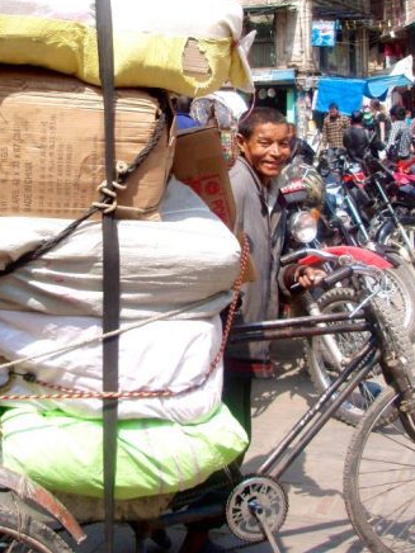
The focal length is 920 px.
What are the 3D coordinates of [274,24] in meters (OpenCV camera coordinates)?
(2.49, -9.31, 33.54)

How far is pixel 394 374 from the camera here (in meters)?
3.15

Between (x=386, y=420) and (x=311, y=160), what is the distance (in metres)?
6.69

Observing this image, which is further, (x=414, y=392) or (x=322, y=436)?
(x=322, y=436)

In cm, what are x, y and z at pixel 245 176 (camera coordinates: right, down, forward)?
(15, -39, 363)

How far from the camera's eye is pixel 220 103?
8104 millimetres

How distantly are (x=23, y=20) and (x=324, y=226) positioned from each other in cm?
509

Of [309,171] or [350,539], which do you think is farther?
[309,171]

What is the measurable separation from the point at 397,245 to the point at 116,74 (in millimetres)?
6497

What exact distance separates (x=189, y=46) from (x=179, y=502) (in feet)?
4.49

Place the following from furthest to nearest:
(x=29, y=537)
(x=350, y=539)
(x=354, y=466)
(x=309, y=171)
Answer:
(x=309, y=171)
(x=350, y=539)
(x=354, y=466)
(x=29, y=537)

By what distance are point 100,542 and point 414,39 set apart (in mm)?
47025

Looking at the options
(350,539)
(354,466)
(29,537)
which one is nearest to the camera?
(29,537)

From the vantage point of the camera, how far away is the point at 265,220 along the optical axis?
367 centimetres

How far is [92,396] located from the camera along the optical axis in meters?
2.39

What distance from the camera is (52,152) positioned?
2.31 meters

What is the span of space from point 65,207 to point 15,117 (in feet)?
0.85

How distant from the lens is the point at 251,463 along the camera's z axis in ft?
12.3

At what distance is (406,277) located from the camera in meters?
6.31

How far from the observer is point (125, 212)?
2.41 m

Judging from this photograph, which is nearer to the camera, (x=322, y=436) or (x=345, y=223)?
(x=322, y=436)

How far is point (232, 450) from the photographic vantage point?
8.35ft

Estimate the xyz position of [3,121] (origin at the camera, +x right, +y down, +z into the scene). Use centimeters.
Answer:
(-51, -39, 228)
